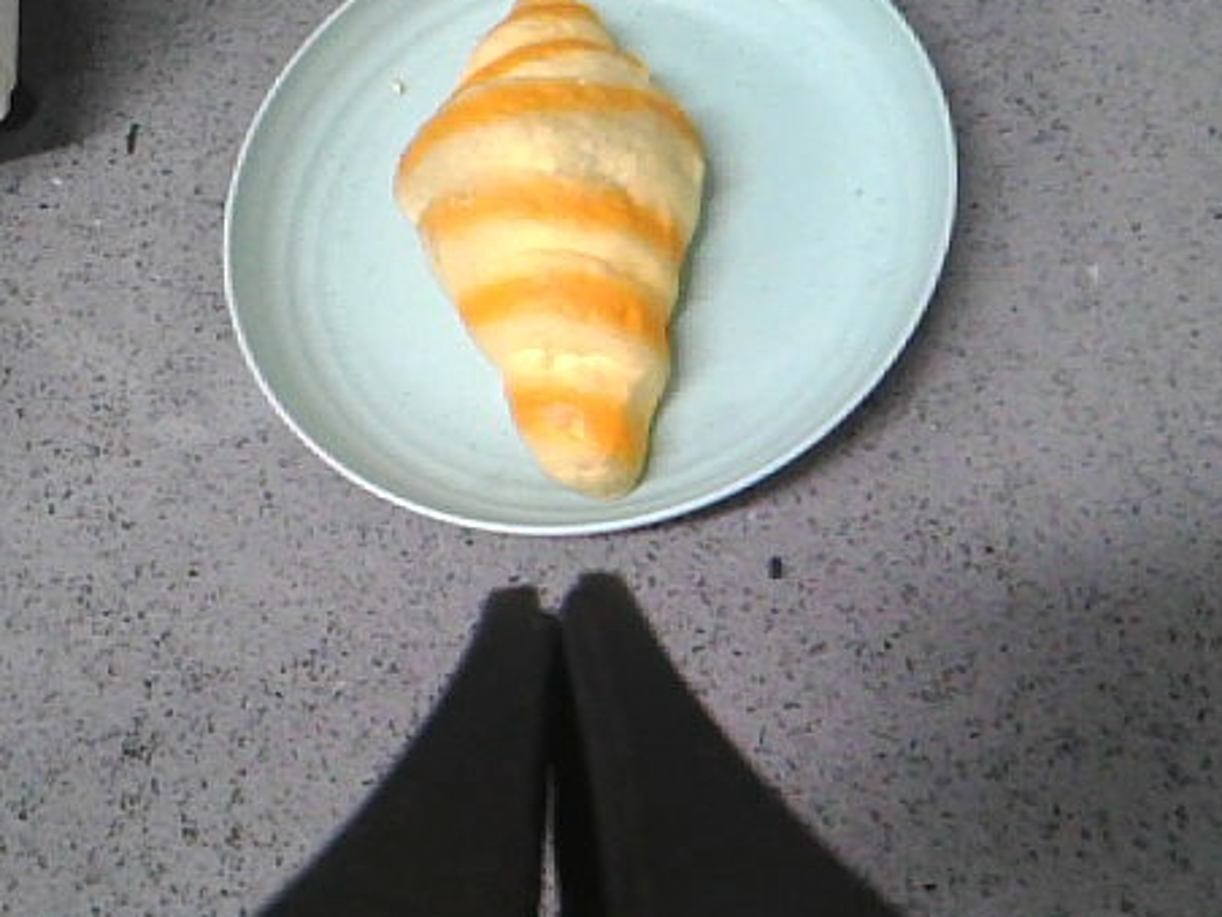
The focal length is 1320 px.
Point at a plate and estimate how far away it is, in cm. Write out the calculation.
Location: (798, 71)
Edge pixels: (228, 216), (952, 216)
Size in pixels = 952 − 228 = 724 px
Actual size ≈ 19.8 cm
Distance = focal length × actual size ÷ size in pixels = 1320 × 19.8 ÷ 724 = 36.1 cm
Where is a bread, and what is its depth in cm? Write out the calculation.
Location: (547, 187)
Edge pixels: (459, 305), (702, 175)
Size in pixels = √((702 − 459)² + (305 − 175)²) = 276 px
Actual size ≈ 7.3 cm
Distance = focal length × actual size ÷ size in pixels = 1320 × 7.3 ÷ 276 = 34.9 cm
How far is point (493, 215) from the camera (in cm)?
33.4
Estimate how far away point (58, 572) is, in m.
0.363
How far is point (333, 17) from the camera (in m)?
0.397
